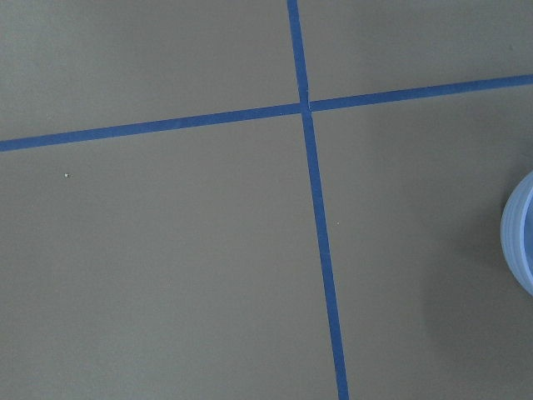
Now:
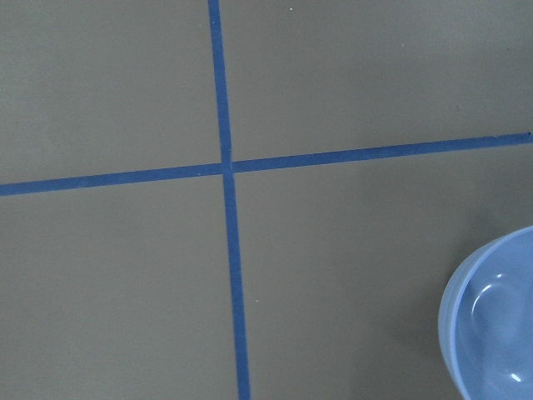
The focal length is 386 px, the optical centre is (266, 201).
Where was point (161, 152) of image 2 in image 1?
[245, 94]
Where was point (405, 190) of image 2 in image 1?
[464, 122]
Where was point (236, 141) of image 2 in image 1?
[313, 82]
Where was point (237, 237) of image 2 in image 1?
[317, 169]
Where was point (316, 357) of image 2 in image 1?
[389, 270]
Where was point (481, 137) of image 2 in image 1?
[531, 73]
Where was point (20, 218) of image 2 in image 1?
[122, 158]
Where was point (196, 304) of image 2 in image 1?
[283, 228]
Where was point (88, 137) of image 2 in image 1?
[179, 83]
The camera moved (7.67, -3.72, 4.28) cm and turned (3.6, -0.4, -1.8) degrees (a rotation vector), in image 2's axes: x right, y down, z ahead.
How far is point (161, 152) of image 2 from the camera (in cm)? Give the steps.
Match in image 1: (245, 94)
Lens distortion: small
Without the rotation = (245, 94) rotated by (-3.6, 0.4, 1.8) degrees = (251, 119)
Parallax in x = 251 - 161 = 90 px
Pixels from centre = 251 - 266 = -15 px
Depth = (focal length * move right - pixels from centre * move ahead) / parallax = (386 * 7.67 - (-15) * 4.28) / 90 = (2960.62 - (-64.2)) / 90 = 3024.82 / 90 = 33.6 cm
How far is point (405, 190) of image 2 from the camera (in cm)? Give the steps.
Match in image 1: (464, 122)
Lens distortion: small
Without the rotation = (464, 122) rotated by (-3.6, 0.4, 1.8) degrees = (467, 153)
Parallax in x = 467 - 405 = 62 px
Pixels from centre = 467 - 266 = 201 px
Depth = (focal length * move right - pixels from centre * move ahead) / parallax = (386 * 7.67 - 201 * 4.28) / 62 = (2960.62 - 860.28) / 62 = 2100.34 / 62 = 33.9 cm
